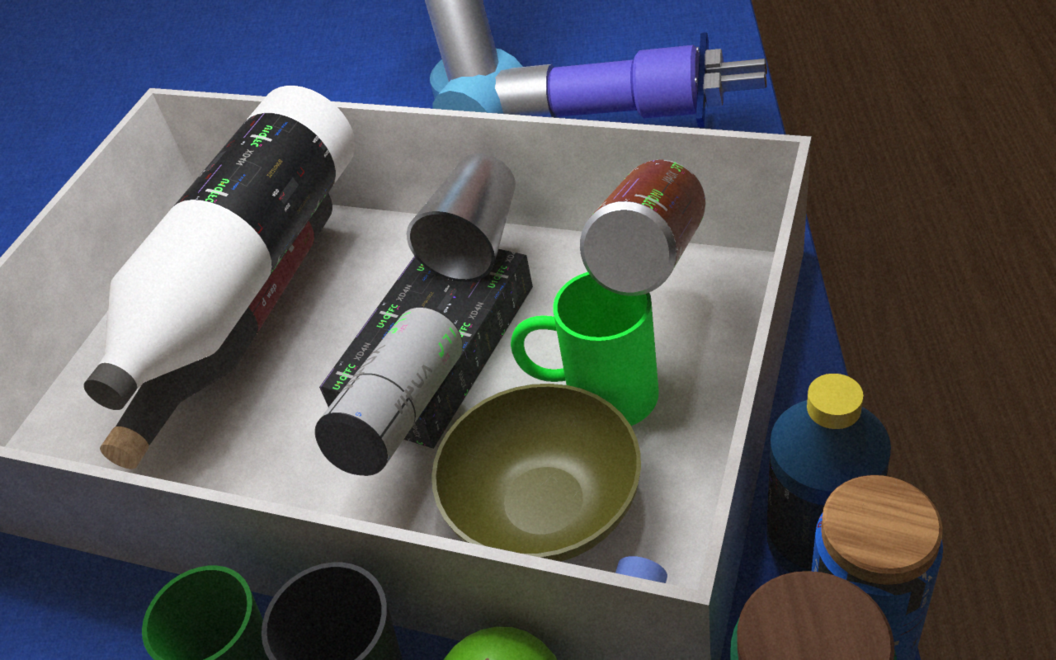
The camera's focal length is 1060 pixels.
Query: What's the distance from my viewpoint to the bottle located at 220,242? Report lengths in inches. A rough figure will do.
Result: Approximately 30 in
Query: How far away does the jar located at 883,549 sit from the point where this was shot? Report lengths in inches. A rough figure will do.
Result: Approximately 22 in
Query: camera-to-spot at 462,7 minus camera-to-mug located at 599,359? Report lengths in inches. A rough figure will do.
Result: Approximately 9 in
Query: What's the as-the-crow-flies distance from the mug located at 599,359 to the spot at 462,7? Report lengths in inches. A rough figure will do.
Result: Approximately 16 in
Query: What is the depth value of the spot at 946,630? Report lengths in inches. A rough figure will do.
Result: Approximately 59 in
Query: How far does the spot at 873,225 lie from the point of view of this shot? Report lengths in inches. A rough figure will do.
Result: Approximately 82 in
